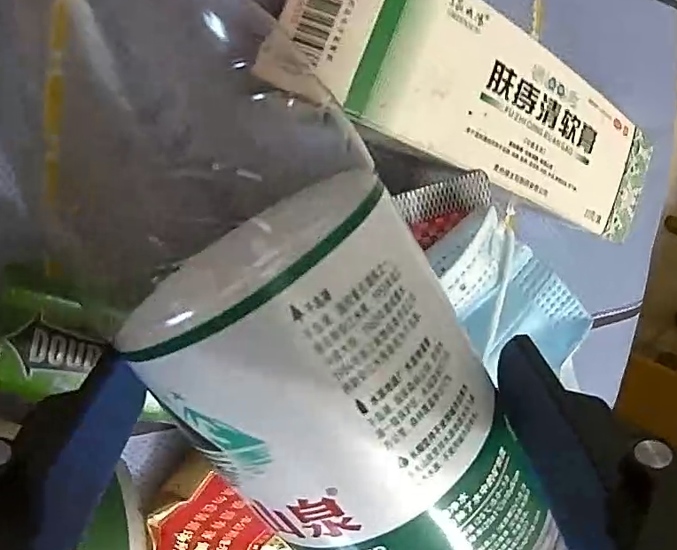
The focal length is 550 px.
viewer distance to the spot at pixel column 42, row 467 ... 7.0 centimeters
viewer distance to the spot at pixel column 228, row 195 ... 8.3 centimeters
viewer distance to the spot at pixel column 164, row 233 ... 8.4 centimeters
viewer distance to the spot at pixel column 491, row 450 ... 9.8 centimeters
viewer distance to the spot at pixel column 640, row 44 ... 17.5 centimeters
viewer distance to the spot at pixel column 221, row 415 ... 8.7 centimeters
